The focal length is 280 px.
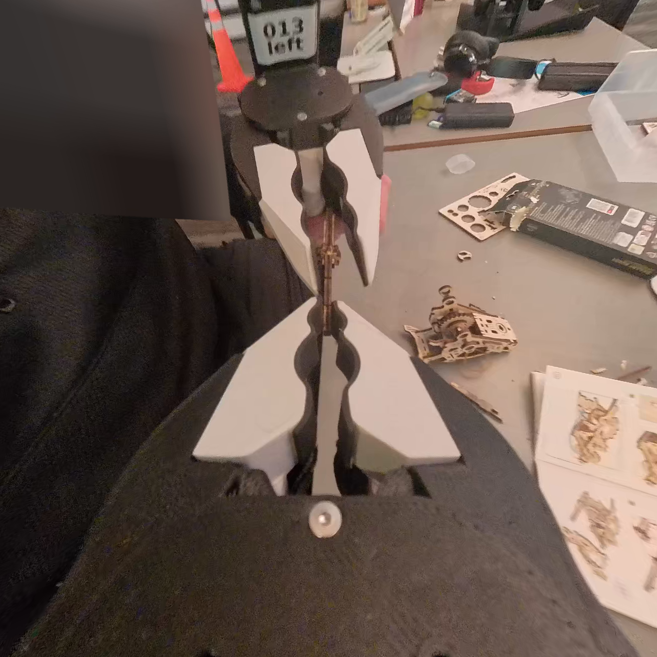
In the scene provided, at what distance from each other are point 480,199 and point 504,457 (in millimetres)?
503

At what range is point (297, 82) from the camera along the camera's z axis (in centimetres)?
18.2

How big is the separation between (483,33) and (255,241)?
3.248 feet

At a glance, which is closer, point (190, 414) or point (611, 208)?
point (190, 414)

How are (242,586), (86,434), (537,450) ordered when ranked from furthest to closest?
(537,450) → (86,434) → (242,586)

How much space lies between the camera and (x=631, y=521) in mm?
214

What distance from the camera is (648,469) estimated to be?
0.747 feet

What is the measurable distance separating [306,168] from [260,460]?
7.58 inches

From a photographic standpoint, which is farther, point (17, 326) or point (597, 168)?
point (597, 168)

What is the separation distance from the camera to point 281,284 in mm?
398

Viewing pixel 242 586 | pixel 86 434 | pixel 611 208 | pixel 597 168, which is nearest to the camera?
pixel 242 586

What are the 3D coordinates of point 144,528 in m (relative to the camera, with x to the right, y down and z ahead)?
(-0.034, 0.037, 0.051)

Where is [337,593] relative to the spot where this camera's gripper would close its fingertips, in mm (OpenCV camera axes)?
(1, 54, -111)

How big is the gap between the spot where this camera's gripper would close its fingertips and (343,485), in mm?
192

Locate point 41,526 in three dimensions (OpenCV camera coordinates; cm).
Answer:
(-17.2, 11.9, 16.6)

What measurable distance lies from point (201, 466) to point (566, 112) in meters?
0.850

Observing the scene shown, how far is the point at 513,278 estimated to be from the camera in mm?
360

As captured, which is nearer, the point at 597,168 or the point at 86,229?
the point at 86,229

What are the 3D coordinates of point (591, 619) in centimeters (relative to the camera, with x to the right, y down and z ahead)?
(4.0, 4.4, 4.2)

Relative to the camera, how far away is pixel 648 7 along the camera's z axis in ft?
8.560

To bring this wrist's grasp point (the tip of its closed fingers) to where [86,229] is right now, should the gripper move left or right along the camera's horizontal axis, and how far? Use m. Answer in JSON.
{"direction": "left", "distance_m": 0.167}

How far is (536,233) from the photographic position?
384 mm

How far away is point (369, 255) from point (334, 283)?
0.793 feet

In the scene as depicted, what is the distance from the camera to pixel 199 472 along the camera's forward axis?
2.37 inches

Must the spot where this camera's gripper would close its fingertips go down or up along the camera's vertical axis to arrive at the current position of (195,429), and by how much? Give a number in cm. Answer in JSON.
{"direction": "down", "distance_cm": 4.0}

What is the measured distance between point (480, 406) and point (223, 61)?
3782 mm

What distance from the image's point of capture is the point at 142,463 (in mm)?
62
